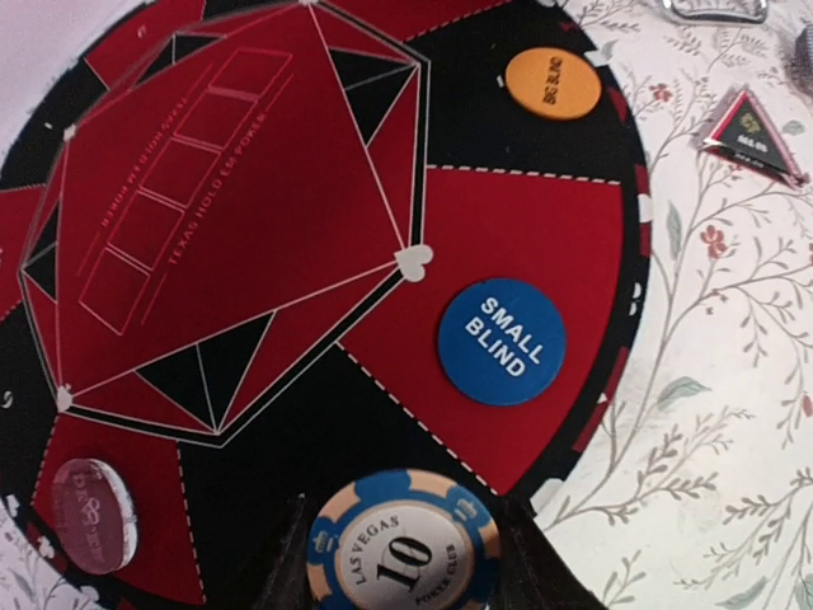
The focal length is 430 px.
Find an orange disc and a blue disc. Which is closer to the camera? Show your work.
Orange disc: at (549, 79), depth ≈ 19.1 cm
Blue disc: at (501, 336), depth ≈ 16.0 cm
Comparison: 16.0 < 19.1
Closer to the camera: blue disc
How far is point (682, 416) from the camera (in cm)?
14.5
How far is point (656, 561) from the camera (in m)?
0.131
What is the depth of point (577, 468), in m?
0.147
